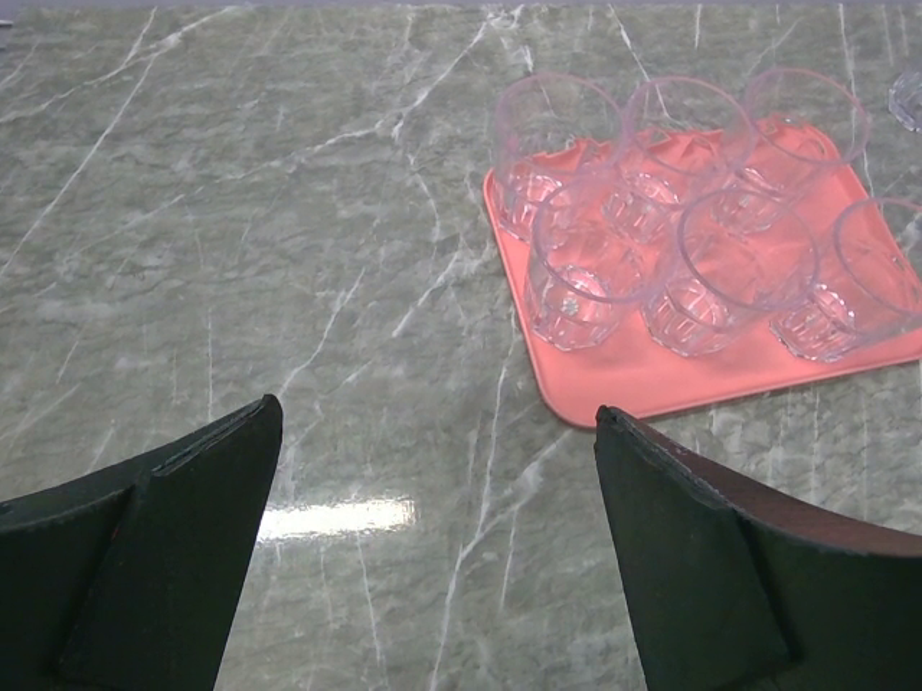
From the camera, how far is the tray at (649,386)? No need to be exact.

About 382 millimeters.

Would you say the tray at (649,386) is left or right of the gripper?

Right.

